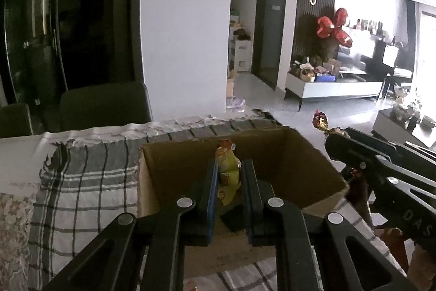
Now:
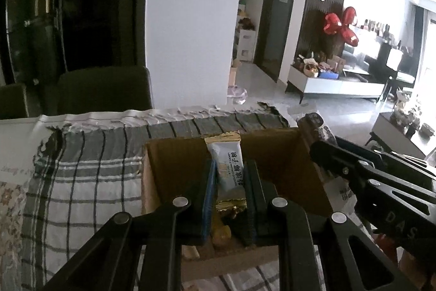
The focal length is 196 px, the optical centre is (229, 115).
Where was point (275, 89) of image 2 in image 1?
[274, 97]
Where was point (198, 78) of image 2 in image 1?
[196, 91]
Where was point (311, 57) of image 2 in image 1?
[307, 62]
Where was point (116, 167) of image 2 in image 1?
[118, 176]
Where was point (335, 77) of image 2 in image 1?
[332, 80]
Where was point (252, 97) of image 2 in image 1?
[251, 106]
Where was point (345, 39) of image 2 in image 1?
[339, 40]
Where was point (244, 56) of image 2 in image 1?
[241, 67]
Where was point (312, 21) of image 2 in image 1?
[304, 26]
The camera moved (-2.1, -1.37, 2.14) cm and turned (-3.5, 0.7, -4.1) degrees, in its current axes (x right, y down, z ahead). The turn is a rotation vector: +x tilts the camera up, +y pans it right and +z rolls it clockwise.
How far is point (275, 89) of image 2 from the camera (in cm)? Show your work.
Same point in image 1: (274, 97)
Lens distortion: small
Without the rotation = (274, 97) rotated by (3.5, -0.7, 4.1) degrees = (273, 88)
Shift in x = 273 − 275 = -2 px, too small to triangulate
Depth by eye ≈ 258.2 cm
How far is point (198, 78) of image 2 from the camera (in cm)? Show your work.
Same point in image 1: (196, 91)
Lens distortion: small
Without the rotation = (196, 91) rotated by (3.5, -0.7, 4.1) degrees = (195, 76)
Shift in x = 195 − 198 = -3 px, too small to triangulate
Depth by eye ≈ 136.2 cm
